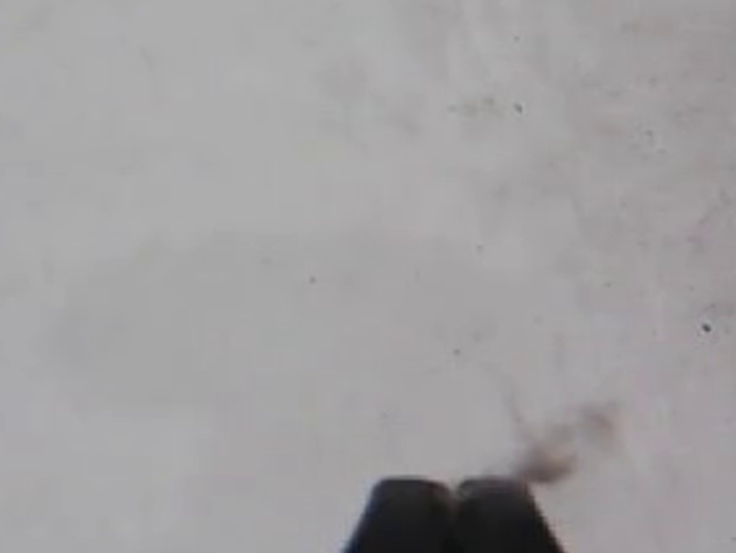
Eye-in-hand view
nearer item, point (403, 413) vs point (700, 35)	point (403, 413)
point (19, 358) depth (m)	0.236
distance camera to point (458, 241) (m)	0.255
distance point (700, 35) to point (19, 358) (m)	0.167
